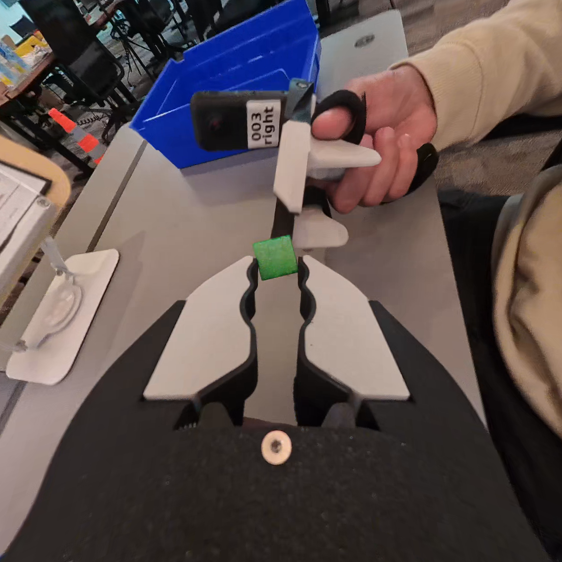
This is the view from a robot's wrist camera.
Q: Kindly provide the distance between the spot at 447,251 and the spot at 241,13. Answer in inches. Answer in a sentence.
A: Measured in 3D, the distance from the spot at 447,251 to the spot at 241,13 is 90.1 in.
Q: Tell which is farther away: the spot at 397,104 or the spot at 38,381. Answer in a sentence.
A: Of the spot at 397,104 and the spot at 38,381, the one sitting further away is the spot at 38,381.
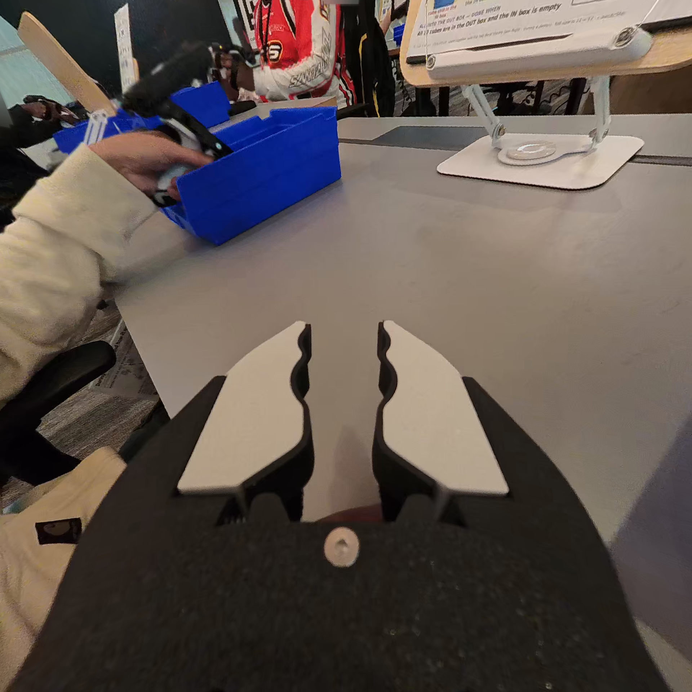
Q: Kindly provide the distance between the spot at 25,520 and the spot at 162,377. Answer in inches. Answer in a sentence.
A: Measured in 3D, the distance from the spot at 25,520 to the spot at 162,377 is 7.5 in.
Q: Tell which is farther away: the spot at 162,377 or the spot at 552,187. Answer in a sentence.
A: Of the spot at 162,377 and the spot at 552,187, the one sitting further away is the spot at 552,187.
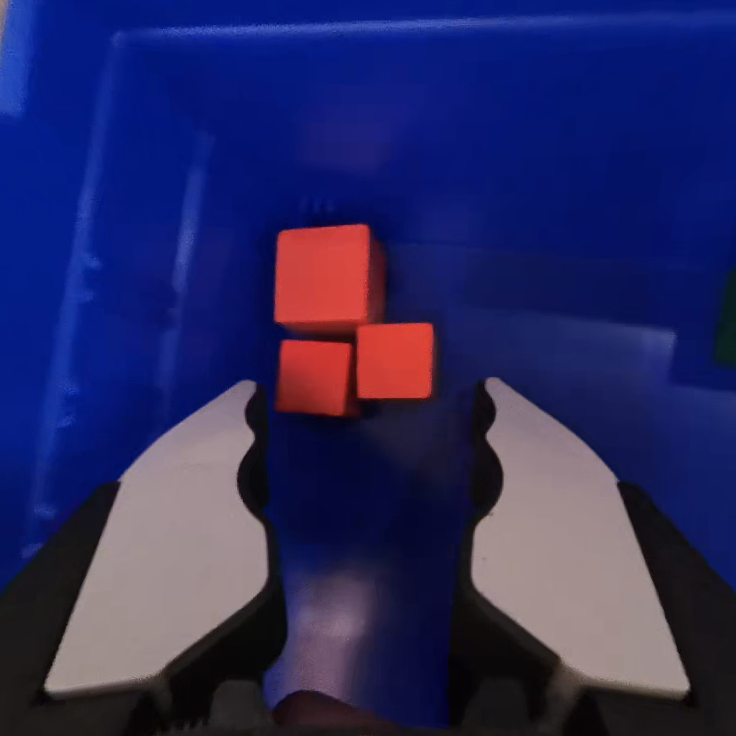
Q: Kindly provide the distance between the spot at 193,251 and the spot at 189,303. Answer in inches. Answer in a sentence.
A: Measured in 3D, the distance from the spot at 193,251 to the spot at 189,303 is 0.5 in.
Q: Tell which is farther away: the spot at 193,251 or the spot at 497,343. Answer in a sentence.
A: Of the spot at 193,251 and the spot at 497,343, the one sitting further away is the spot at 497,343.
